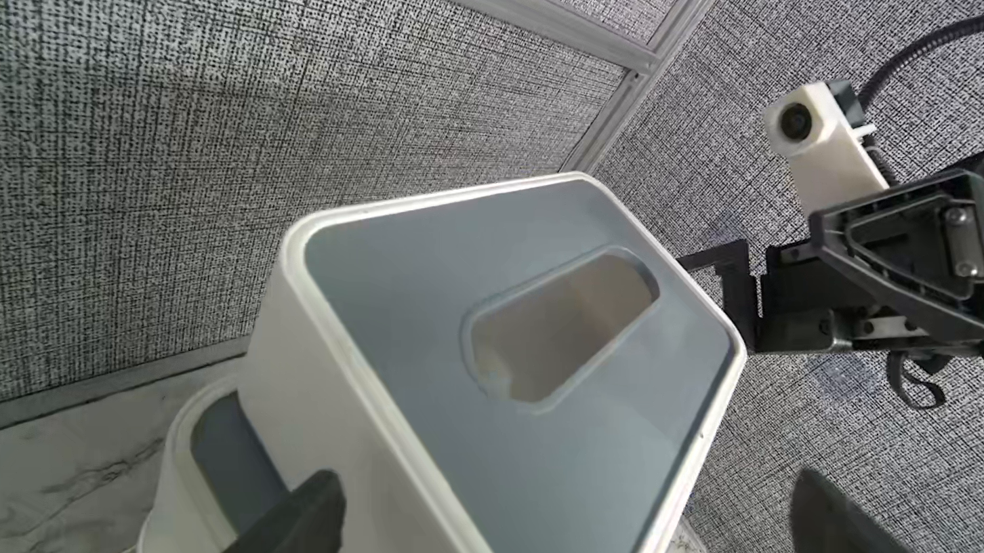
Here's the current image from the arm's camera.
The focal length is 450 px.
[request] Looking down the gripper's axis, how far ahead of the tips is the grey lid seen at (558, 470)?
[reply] Looks like 1.7 centimetres.
